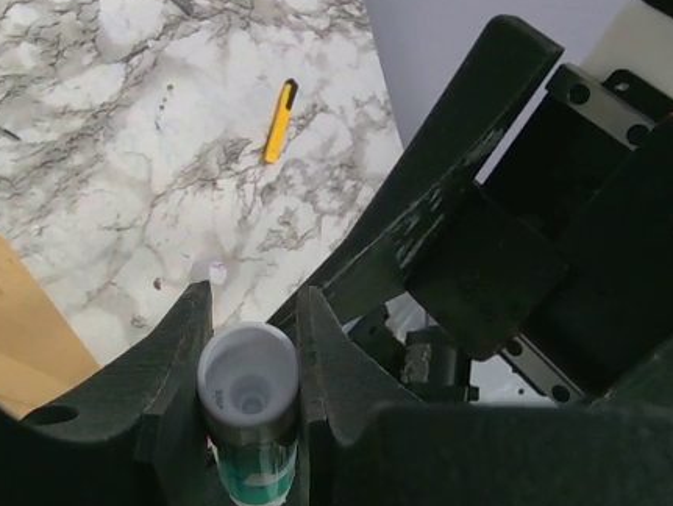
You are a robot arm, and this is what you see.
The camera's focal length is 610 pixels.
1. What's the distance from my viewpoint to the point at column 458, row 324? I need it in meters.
0.216 meters
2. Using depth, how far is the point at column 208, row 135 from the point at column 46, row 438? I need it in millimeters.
499 millimeters
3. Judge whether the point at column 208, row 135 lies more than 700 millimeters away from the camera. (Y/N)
N
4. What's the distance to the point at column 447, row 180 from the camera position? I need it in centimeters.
17.7 centimeters
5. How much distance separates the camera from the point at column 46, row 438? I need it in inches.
1.3 inches
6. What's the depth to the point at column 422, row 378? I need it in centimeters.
56.8 centimeters
